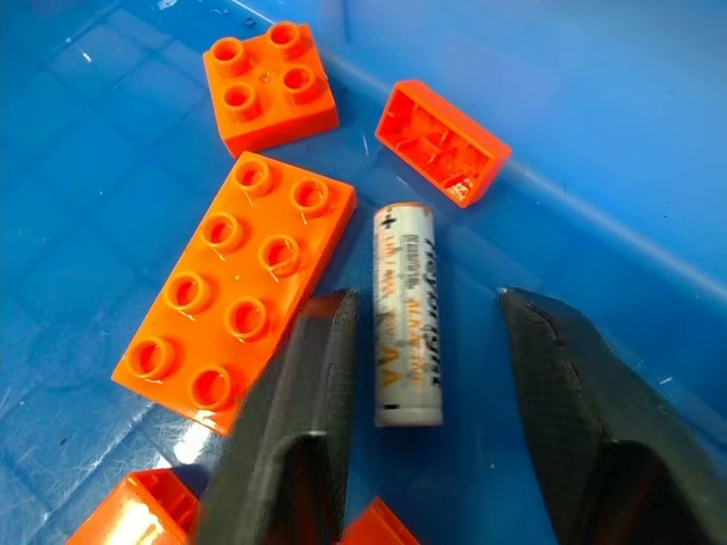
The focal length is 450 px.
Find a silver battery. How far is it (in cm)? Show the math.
Location: (404, 256)
Edges: (404, 203), (409, 425)
Apparent span = sqrt((409 - 404)**2 + (425 - 203)**2) = 222 px
Physical span ~ 4.9 cm
Distance from the camera = focal length * physical span / apparent span = 450 * 4.9 / 222 = 9.9 cm
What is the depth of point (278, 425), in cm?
6.1
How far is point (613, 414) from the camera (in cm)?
6.1
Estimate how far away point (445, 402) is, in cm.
9.9
